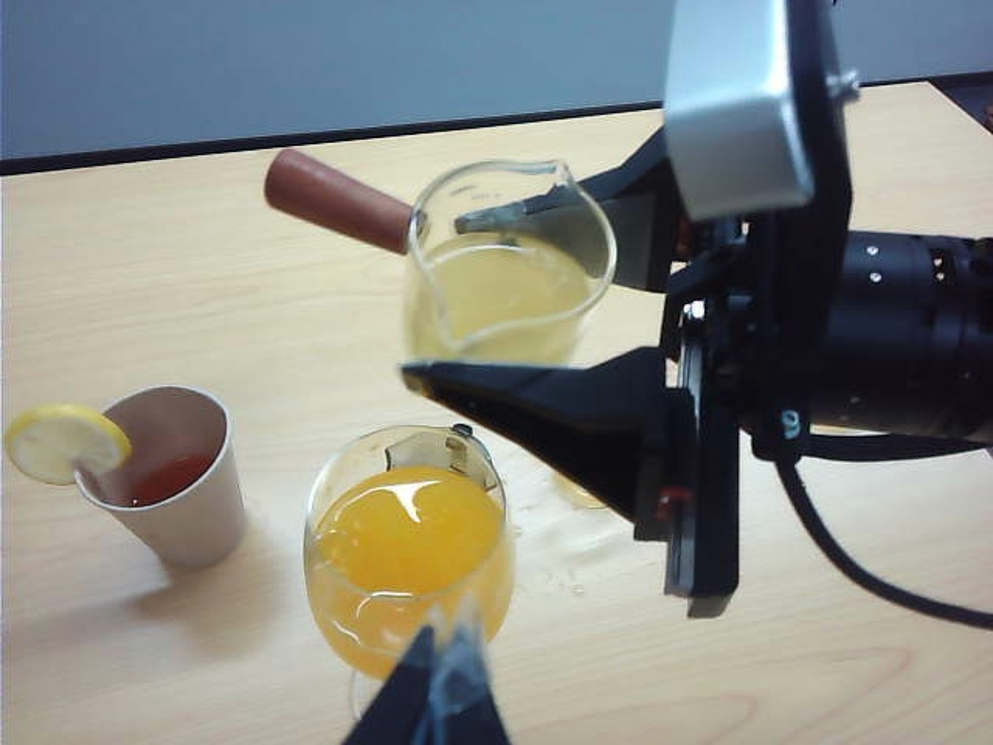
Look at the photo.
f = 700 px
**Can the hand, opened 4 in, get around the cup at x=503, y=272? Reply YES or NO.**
YES

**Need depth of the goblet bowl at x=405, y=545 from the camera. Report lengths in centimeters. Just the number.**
23.9

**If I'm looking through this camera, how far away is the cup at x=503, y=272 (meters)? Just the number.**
0.208

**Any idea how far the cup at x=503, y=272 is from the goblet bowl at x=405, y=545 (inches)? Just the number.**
3.9

